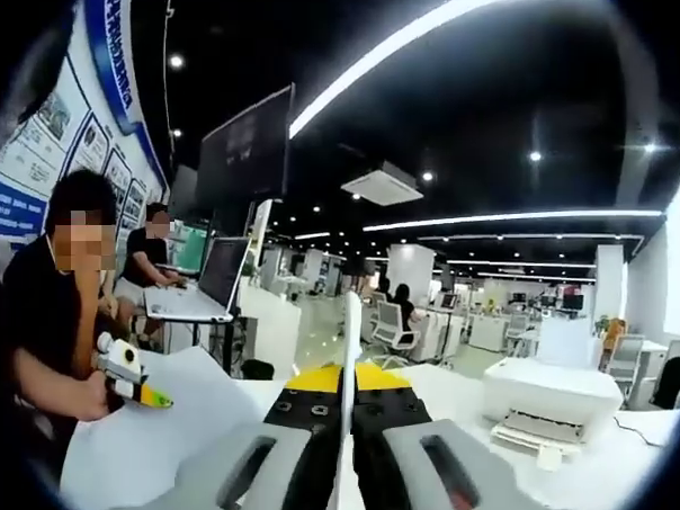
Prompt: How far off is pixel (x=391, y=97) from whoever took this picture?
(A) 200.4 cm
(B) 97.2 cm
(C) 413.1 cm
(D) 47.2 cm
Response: A

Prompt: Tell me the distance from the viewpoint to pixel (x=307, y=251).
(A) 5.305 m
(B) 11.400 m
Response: A

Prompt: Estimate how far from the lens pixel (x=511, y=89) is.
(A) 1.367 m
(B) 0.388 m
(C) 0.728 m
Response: A

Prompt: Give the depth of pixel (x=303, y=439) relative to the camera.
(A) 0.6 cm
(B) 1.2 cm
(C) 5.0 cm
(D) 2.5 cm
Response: C

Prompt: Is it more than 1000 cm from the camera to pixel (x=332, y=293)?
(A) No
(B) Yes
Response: A

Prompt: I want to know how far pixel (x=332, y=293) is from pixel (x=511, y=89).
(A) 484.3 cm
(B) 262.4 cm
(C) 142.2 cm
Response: A

